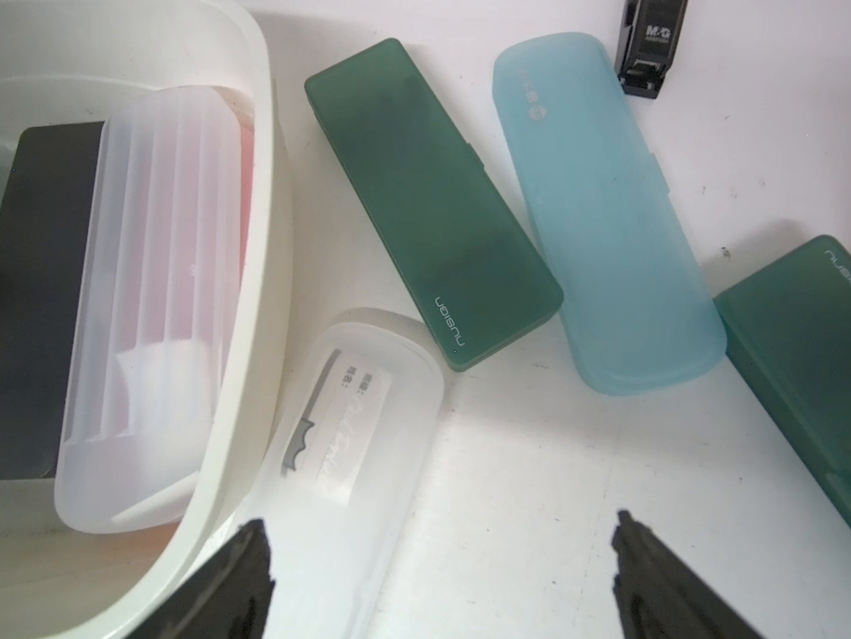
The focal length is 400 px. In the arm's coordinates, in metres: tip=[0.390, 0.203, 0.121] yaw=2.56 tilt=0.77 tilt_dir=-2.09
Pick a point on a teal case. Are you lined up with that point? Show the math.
Teal case: at (485, 291)
Spot straight below the gripper: (447, 495)
Error right in the image ≈ 0.022 m
Error up in the image ≈ 0.094 m
Image right, in the arm's axes = (cos(yaw), sin(yaw)) = (cos(2.56), sin(2.56)) = (-0.836, 0.549)
Image up, in the arm's axes = (-sin(yaw), cos(yaw)) = (-0.549, -0.836)
Move = error right × image right + error up × image up = 0.022 × (-0.836, 0.549) + 0.094 × (-0.549, -0.836) = (-0.070, -0.067) m
New position = tip + move = (0.390, 0.203) + (-0.070, -0.067) = (0.320, 0.136) m
Length of the move = √((-0.070)² + (-0.067)²) = 0.097 m
Lined up (within 0.02 m)? 0.097 ≥ 0.02, so no
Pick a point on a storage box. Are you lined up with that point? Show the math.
Storage box: at (25, 63)
Spot straight below the gripper: (447, 495)
Error right in the image ≈ -0.250 m
Error up in the image ≈ 0.226 m
Image right, in the arm's axes = (cos(yaw), sin(yaw)) = (cos(2.56), sin(2.56)) = (-0.836, 0.549)
Image up, in the arm's axes = (-sin(yaw), cos(yaw)) = (-0.549, -0.836)
Move = error right × image right + error up × image up = -0.250 × (-0.836, 0.549) + 0.226 × (-0.549, -0.836) = (0.085, -0.326) m
New position = tip + move = (0.390, 0.203) + (0.085, -0.326) = (0.475, -0.123) m
Length of the move = √(0.085² + (-0.326)²) = 0.337 m
Lined up (within 0.02 m)? 0.337 ≥ 0.02, so no
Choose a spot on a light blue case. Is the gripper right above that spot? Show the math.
Light blue case: at (643, 326)
Spot straight below the gripper: (447, 495)
Error right in the image ≈ 0.102 m
Error up in the image ≈ 0.078 m
Image right, in the arm's axes = (cos(yaw), sin(yaw)) = (cos(2.56), sin(2.56)) = (-0.836, 0.549)
Image up, in the arm's axes = (-sin(yaw), cos(yaw)) = (-0.549, -0.836)
Move = error right × image right + error up × image up = 0.102 × (-0.836, 0.549) + 0.078 × (-0.549, -0.836) = (-0.128, -0.009) m
New position = tip + move = (0.390, 0.203) + (-0.128, -0.009) = (0.262, 0.194) m
Length of the move = √((-0.128)² + (-0.009)²) = 0.128 m
Lined up (within 0.02 m)? 0.128 ≥ 0.02, so no
